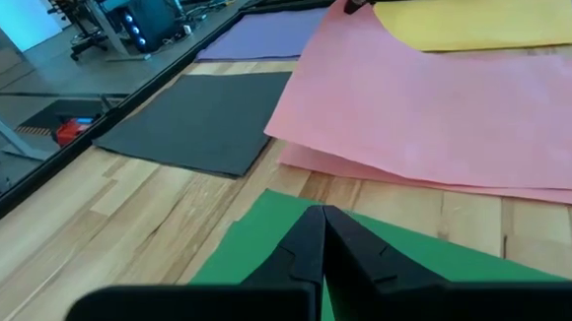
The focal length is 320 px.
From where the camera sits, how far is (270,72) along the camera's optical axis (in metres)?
0.570

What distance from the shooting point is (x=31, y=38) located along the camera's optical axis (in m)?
4.217

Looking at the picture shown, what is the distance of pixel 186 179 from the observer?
40.3 centimetres

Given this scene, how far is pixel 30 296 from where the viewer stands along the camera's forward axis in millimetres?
325

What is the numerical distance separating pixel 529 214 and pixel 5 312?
0.489m

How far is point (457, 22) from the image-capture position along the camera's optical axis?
1.743ft

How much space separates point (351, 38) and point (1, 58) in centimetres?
530.8

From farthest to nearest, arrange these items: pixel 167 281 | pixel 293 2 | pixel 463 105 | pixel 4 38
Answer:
pixel 4 38 → pixel 293 2 → pixel 463 105 → pixel 167 281

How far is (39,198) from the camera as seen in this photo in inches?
18.12

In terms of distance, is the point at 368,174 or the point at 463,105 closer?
the point at 368,174

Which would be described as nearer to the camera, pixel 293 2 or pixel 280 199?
pixel 280 199

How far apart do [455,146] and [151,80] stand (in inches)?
22.17

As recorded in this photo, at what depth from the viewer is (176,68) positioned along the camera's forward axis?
2.220ft

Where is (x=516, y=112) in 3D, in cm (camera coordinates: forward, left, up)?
(33.7, -25.0, 5.2)

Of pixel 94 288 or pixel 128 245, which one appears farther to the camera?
pixel 128 245

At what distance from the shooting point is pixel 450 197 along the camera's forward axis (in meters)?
0.280

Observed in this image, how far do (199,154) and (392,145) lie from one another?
0.815ft

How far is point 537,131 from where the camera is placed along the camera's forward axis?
1.011 ft

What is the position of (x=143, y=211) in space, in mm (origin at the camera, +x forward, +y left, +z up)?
(379, 167, -60)

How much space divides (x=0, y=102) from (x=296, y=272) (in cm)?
438.5

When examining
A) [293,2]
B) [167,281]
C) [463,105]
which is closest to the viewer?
[167,281]

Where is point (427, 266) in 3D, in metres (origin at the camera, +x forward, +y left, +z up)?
(0.239, -0.109, -0.082)

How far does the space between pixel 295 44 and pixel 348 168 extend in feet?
1.254
